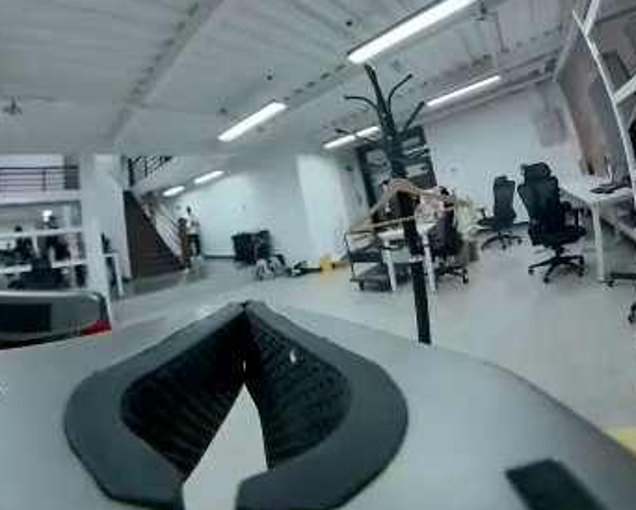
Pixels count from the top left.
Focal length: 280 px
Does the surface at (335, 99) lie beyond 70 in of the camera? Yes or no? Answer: yes
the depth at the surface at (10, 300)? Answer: Roughly 0.112 m from the viewpoint.
